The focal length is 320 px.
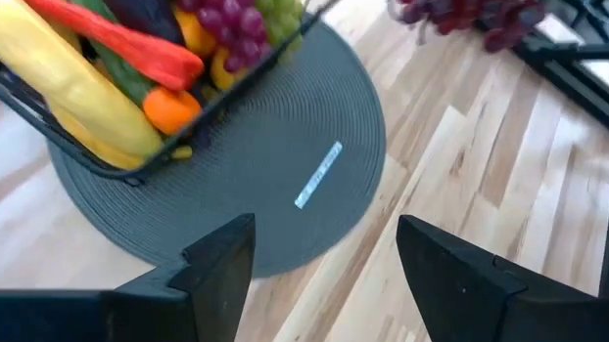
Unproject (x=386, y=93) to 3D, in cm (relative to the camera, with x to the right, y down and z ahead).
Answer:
(11.2, -10.6, 43.5)

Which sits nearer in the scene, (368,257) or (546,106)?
(368,257)

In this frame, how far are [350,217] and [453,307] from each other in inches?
11.16

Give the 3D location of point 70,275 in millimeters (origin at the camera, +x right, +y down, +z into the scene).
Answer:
(-198, 88, 264)

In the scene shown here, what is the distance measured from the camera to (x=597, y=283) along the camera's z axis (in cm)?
43.7

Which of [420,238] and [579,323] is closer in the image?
[579,323]

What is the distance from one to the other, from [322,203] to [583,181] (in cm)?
44.9

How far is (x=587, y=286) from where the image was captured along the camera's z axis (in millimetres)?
430

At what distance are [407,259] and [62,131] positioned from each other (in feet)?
0.904

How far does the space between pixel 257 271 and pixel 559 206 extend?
45.4 cm

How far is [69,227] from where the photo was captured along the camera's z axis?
27.5 cm

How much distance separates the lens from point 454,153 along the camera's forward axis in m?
0.436

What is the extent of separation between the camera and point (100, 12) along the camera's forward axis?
0.239 m

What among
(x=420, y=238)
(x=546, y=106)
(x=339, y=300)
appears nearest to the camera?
(x=420, y=238)

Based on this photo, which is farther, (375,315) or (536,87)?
(536,87)

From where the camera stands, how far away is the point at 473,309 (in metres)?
0.068

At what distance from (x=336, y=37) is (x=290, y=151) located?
0.618 ft

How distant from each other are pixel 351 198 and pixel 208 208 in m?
0.158

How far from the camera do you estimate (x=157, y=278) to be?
62 mm

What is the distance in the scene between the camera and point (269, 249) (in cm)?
32.0

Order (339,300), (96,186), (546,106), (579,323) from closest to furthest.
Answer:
1. (579,323)
2. (96,186)
3. (339,300)
4. (546,106)

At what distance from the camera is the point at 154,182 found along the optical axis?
1.008ft

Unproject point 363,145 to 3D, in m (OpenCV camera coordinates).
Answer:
(0.073, -0.032, 0.394)
